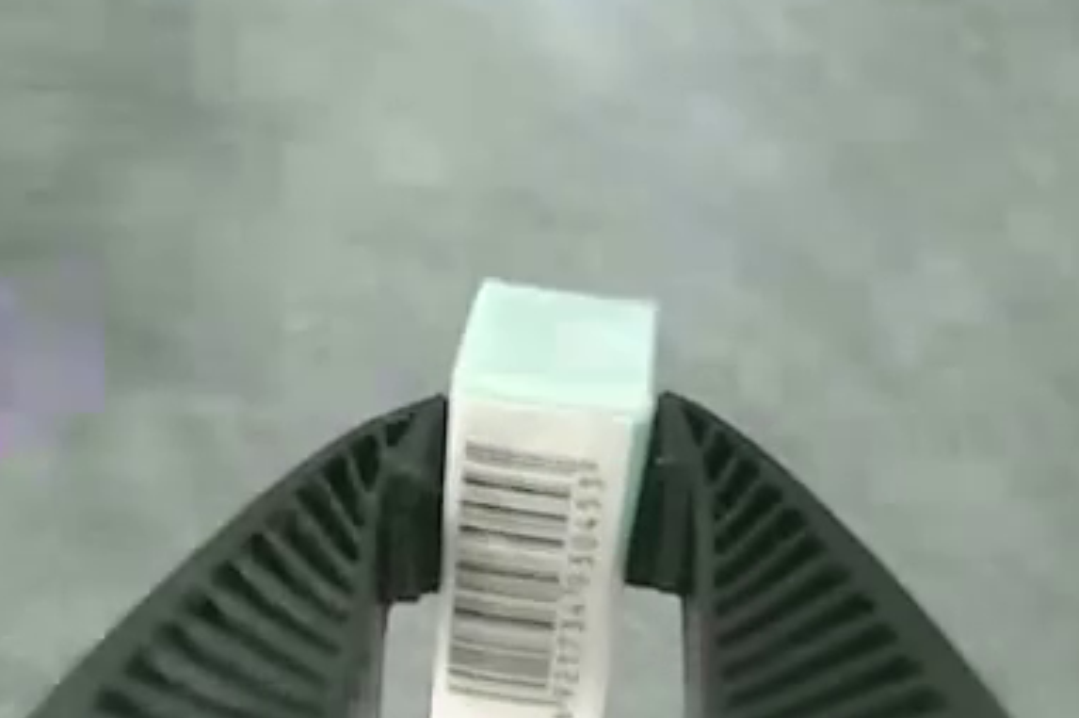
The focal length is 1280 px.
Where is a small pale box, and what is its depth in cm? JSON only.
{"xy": [532, 600], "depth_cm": 12.6}
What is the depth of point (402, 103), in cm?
25.3
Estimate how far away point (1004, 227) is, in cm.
23.5
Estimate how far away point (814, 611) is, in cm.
9.9
